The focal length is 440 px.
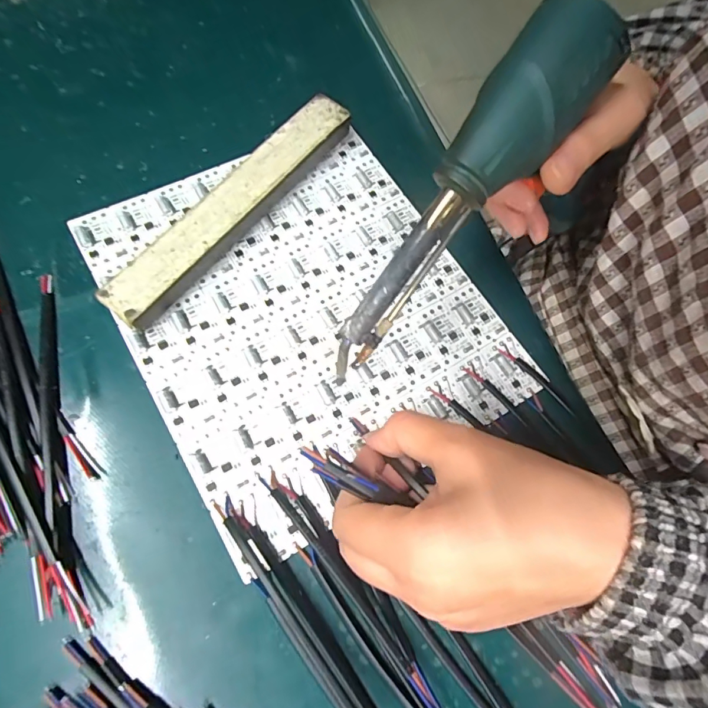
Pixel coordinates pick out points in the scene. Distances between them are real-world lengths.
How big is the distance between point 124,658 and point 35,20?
1.426 ft

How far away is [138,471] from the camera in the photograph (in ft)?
0.756

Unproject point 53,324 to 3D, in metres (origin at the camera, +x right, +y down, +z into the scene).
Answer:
(-0.174, -0.017, 0.252)

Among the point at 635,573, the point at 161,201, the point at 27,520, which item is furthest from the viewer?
the point at 161,201

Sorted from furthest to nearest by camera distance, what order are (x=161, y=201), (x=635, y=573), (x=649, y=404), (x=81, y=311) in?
(x=161, y=201) > (x=81, y=311) > (x=649, y=404) > (x=635, y=573)

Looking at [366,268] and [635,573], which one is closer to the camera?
[635,573]

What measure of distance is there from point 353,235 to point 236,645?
241 millimetres

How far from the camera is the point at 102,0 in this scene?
340 millimetres

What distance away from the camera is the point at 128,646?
202mm

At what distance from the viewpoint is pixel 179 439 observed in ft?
0.773

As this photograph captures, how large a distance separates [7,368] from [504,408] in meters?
0.279

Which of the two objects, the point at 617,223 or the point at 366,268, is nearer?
the point at 617,223

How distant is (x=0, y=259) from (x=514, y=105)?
11.59 inches

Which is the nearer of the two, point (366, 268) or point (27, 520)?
point (27, 520)

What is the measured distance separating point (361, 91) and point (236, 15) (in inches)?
4.64

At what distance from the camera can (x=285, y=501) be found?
22.2cm

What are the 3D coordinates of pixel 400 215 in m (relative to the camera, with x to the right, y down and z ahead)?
(0.032, -0.096, 0.302)

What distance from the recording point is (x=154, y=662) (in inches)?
7.92

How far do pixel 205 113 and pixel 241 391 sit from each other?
8.36 inches

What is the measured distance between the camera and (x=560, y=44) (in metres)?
0.176

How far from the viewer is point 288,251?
285 mm

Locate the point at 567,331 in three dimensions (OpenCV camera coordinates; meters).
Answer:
(0.151, -0.016, 0.308)

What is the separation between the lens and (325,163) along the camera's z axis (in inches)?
12.21
